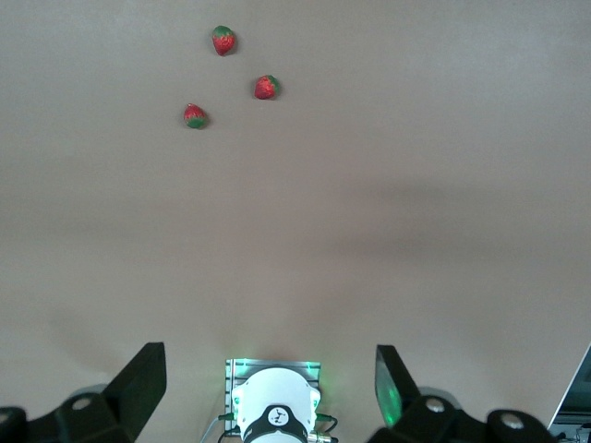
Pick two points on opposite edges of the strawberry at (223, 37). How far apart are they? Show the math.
True span ≈ 3.7 cm
Edges: (223, 26), (223, 54)
Span in pixels = 54 − 26 = 28 px
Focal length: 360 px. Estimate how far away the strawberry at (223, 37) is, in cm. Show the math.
Distance from the camera = focal length × true span / span in pixels = 360 × 3.7 / 28 = 47.6 cm
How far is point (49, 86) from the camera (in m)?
0.53
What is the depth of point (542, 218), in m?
0.65
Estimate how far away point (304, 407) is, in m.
0.70
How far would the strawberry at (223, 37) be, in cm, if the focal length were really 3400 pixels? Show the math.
Distance from the camera = focal length × true span / span in pixels = 3400 × 3.7 / 28 = 449.3 cm
